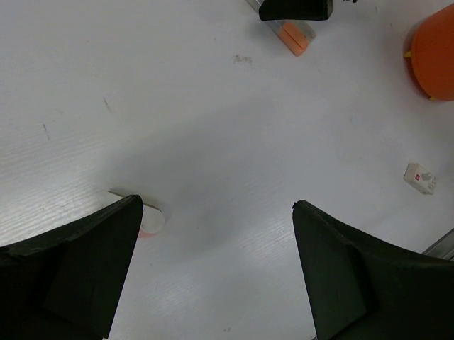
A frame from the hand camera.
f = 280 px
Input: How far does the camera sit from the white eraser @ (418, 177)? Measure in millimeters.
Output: From where the picture was taken, the white eraser @ (418, 177) is about 442 millimeters away.
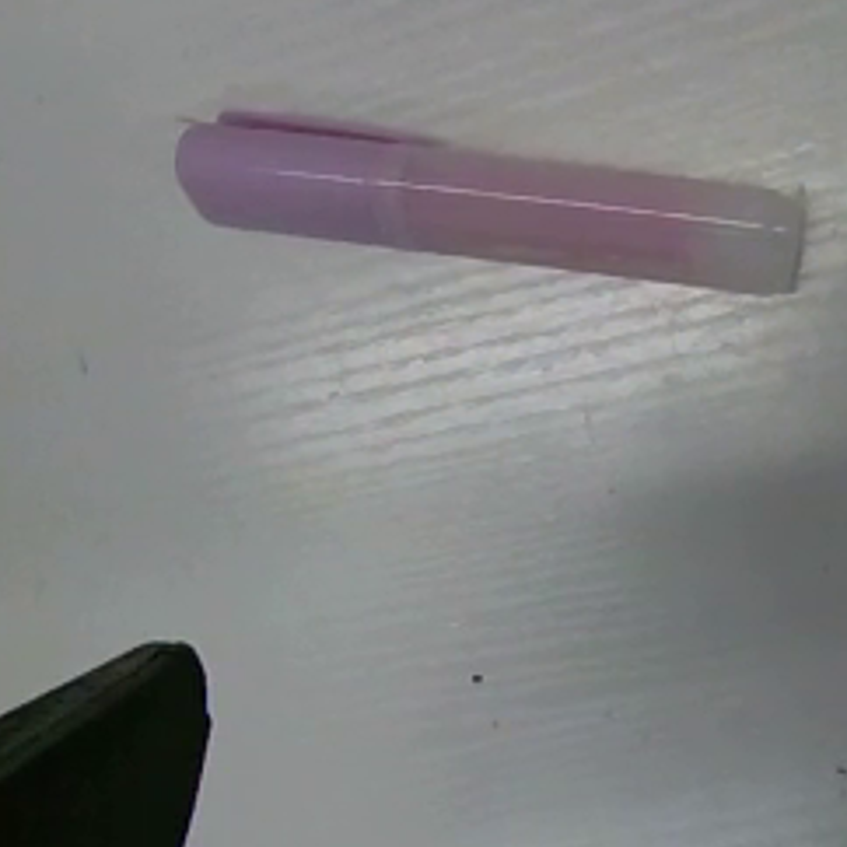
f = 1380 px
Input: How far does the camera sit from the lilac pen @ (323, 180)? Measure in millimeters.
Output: From where the picture was taken, the lilac pen @ (323, 180) is about 255 millimeters away.
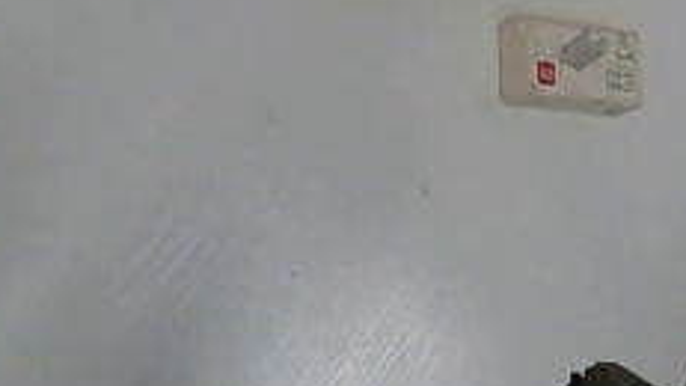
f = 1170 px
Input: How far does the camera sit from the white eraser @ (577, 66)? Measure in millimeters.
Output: From where the picture was taken, the white eraser @ (577, 66) is about 429 millimeters away.
